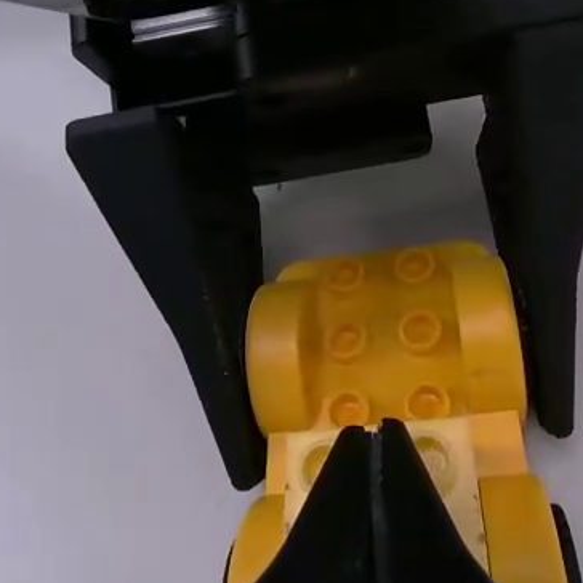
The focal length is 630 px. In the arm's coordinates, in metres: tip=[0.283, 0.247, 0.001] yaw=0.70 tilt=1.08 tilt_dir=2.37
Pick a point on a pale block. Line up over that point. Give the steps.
Pale block: pixel (455, 454)
Spot straight below the gripper: (407, 514)
Gap right in the picture ≈ 0.013 m
Gap up in the picture ≈ 0.002 m
Picture right, in the arm's axes = (cos(yaw), sin(yaw)) = (cos(0.70), sin(0.70)) = (0.765, 0.644)
Picture up, in the arm's axes = (-sin(yaw), cos(yaw)) = (-0.644, 0.765)
Move = gap right · picture right + gap up · picture up = 0.013 · (0.765, 0.644) + 0.002 · (-0.644, 0.765) = (0.009, 0.010) m
New position = tip + move = (0.283, 0.247) + (0.009, 0.010) = (0.292, 0.257) m
Distance to move = √(0.009² + 0.010²) = 0.013 m
Lined up before the move (within 0.02 m)? 0.013 < 0.02, so yes
